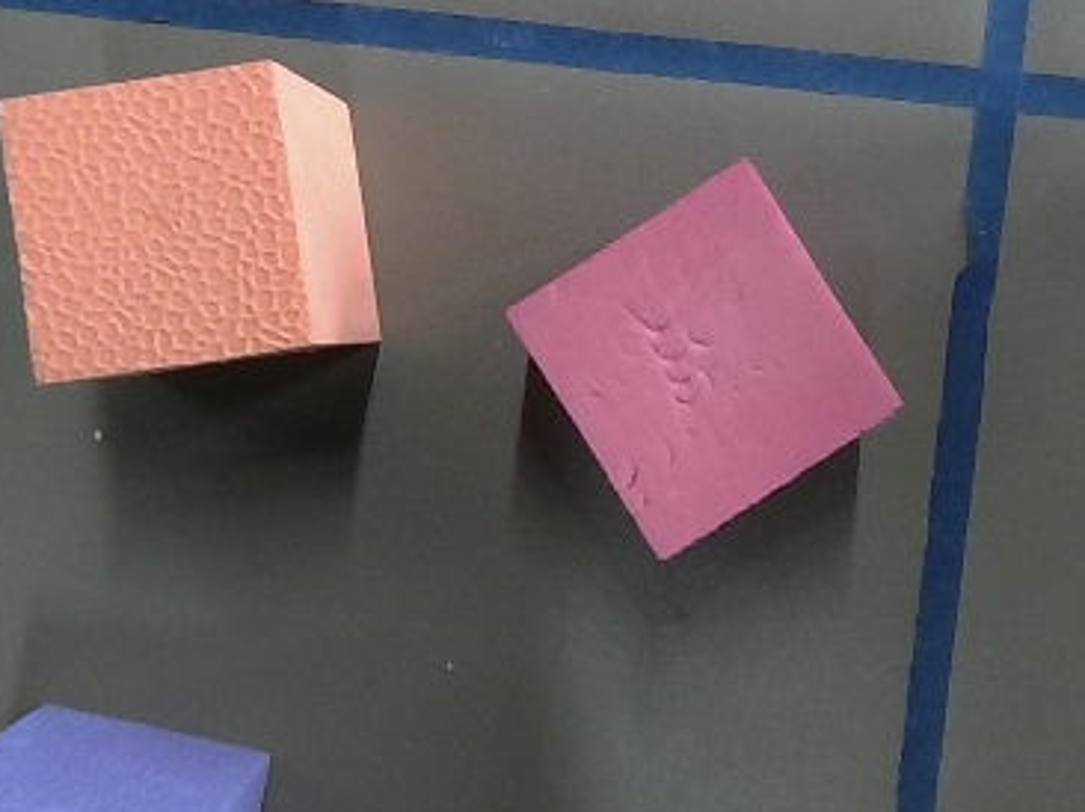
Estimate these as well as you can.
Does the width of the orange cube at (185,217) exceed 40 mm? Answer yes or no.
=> Yes.
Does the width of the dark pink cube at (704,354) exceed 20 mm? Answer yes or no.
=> Yes.
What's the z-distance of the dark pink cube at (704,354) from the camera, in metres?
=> 0.283 m.
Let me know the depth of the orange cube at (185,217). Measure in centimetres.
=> Estimated at 28.5 cm.
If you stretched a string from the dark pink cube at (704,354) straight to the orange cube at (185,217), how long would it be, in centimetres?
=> About 11.1 cm, straight-line.
